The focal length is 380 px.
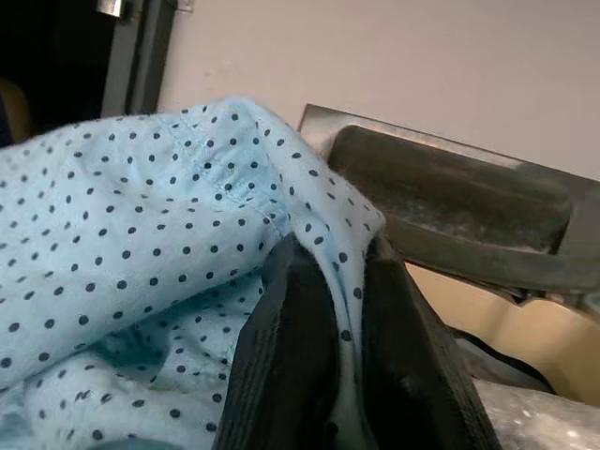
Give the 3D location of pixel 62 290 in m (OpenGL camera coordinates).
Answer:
(-0.056, -0.016, -0.088)

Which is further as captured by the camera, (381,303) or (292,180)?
(292,180)

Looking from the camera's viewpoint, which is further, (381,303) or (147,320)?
(147,320)

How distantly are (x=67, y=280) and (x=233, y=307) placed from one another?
40 millimetres

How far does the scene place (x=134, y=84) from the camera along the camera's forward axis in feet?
2.27

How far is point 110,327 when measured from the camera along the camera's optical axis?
8.3 cm

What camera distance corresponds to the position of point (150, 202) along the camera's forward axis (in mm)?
103

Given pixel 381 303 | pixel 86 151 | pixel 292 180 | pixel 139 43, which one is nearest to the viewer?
pixel 381 303

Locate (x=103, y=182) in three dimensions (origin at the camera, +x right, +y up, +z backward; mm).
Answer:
(-56, 11, -108)

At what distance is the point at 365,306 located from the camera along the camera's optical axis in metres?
0.07

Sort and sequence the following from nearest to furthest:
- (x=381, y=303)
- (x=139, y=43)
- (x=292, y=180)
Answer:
1. (x=381, y=303)
2. (x=292, y=180)
3. (x=139, y=43)

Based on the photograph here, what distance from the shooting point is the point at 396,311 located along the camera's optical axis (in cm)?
6.1

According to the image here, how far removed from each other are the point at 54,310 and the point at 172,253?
0.092ft

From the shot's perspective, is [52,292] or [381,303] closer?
[381,303]

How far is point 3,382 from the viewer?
80 mm

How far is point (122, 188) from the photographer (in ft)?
0.35

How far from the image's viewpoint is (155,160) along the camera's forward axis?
11.1 cm

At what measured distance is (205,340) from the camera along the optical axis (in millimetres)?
91

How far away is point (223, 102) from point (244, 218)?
3.8 centimetres

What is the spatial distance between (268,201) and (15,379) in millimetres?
68

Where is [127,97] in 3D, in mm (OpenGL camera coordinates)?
(-316, 224, -686)

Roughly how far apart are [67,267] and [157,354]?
0.103ft

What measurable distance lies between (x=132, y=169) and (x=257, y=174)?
38mm
